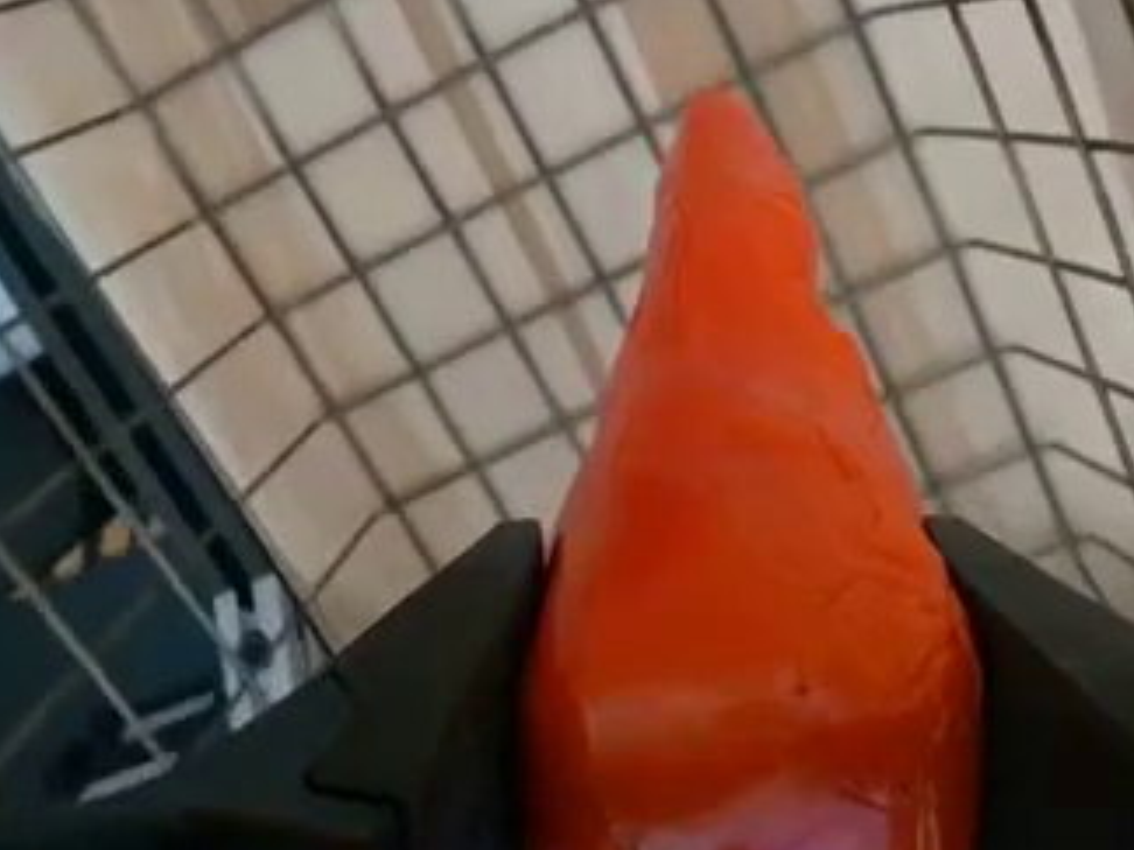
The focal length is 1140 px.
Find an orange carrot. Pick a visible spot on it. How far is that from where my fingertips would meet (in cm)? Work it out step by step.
Where the fingertips would meet: at (734, 580), depth ~ 10.9 cm
Orange carrot: at (743, 585), depth ~ 8.9 cm
Forward = object depth - fingertip depth = 8.9 - 10.9 = -2.0 cm
Right of the fingertips ~ -0.1 cm
Down from the fingertips ~ -0.3 cm
Total distance = sqrt(forward**2 + right**2 + down**2) = sqrt((-2.0)**2 + (-0.1)**2 + (-0.3)**2) = 2.0 cm
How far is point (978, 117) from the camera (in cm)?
25.4
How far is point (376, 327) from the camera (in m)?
0.275
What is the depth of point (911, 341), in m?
0.272
